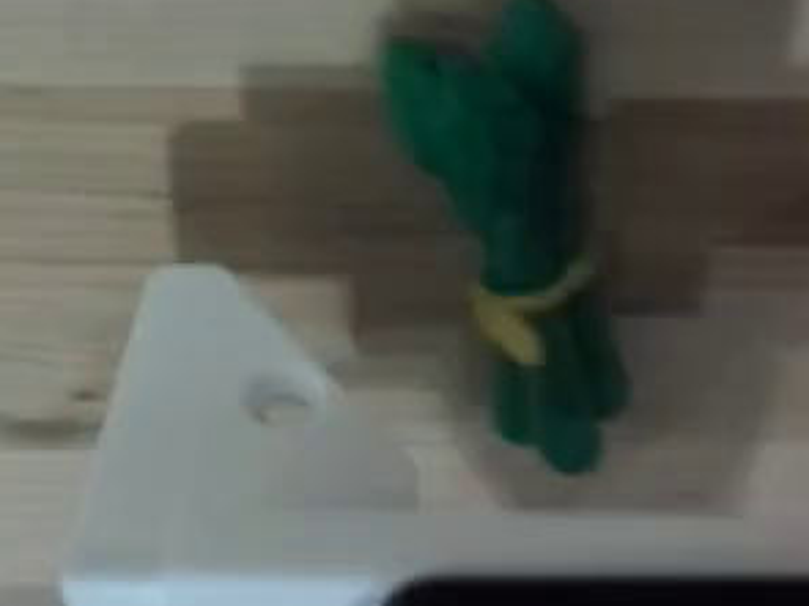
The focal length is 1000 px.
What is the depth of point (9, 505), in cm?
23.6
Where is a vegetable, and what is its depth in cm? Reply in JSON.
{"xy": [503, 220], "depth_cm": 17.6}
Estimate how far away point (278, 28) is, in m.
0.180
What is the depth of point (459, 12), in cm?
18.0
